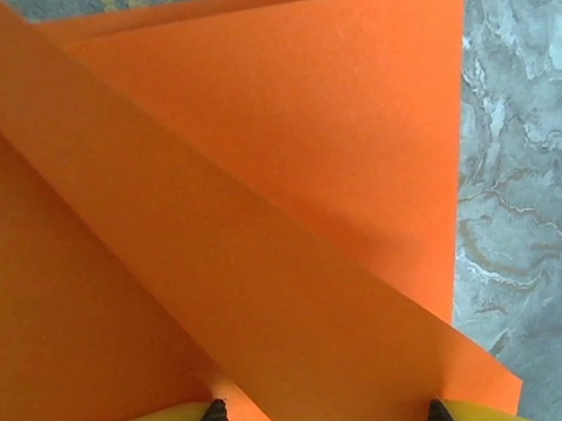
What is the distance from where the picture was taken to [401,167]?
98 mm

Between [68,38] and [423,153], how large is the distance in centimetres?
6.4

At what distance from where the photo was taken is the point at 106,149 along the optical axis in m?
0.064

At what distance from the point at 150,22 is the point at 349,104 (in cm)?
3.4

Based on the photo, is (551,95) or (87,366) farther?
(551,95)

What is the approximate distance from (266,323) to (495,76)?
8.5cm

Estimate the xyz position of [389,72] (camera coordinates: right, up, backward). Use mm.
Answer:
(18, 23, -89)

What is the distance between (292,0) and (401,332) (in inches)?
2.05

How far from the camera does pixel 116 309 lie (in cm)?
7.5

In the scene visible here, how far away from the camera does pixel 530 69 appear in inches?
5.13

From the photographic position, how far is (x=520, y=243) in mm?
148

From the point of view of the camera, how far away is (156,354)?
0.261 feet

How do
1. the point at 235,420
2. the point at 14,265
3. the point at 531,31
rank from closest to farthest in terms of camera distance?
the point at 14,265, the point at 235,420, the point at 531,31

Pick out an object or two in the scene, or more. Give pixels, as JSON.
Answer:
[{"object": "paper", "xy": [216, 174]}]

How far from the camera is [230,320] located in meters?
0.073

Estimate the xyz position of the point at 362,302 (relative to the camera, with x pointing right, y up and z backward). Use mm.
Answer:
(12, -14, -78)

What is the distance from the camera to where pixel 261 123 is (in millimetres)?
80

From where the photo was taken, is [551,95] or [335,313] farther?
[551,95]
